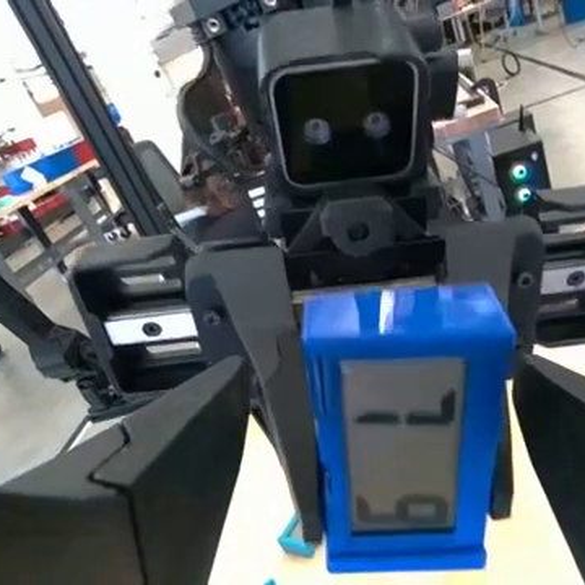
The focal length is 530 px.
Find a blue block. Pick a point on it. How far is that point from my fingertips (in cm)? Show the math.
Where the fingertips would meet: at (390, 379), depth ≈ 10.9 cm
Blue block: at (408, 346), depth ≈ 8.5 cm
Ahead = object depth − fingertip depth = 8.5 − 10.9 = -2.4 cm
Right of the fingertips ≈ 0.1 cm
Down from the fingertips ≈ -0.9 cm
Total distance = √(ahead² + right² + down²) = √((-2.4)² + 0.1² + (-0.9)²) = 2.6 cm
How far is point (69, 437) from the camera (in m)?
2.66
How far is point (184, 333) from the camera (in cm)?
17.5
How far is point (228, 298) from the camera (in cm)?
14.5
